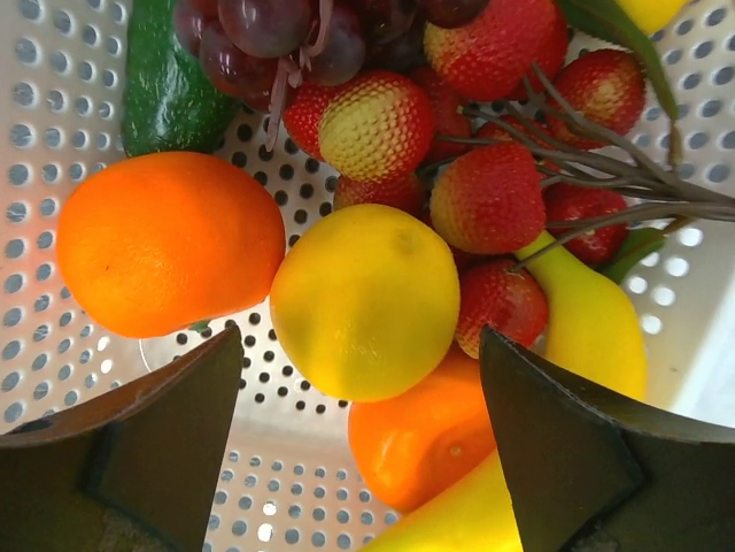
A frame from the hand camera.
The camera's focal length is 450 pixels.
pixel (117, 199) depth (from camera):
13 cm
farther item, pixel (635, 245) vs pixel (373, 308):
Pixel (635, 245)
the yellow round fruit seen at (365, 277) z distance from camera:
12 cm
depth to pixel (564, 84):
16 cm
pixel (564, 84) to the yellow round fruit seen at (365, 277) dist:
10 cm
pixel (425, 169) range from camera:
17 cm
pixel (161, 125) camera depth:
15 cm
